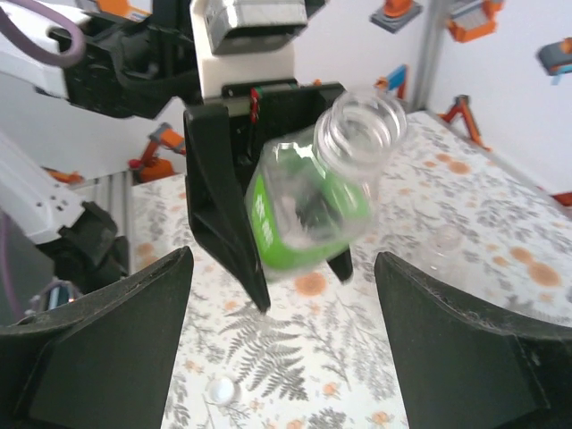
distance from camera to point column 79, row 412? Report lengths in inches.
approximately 2.8 inches
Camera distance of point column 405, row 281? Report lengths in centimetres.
approximately 11.1 centimetres
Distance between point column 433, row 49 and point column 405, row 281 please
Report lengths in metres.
approximately 0.868 metres
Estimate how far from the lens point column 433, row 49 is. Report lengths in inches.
approximately 32.1 inches
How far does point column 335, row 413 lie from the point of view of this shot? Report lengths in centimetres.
approximately 39.9 centimetres
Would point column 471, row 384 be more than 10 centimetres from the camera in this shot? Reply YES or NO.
NO
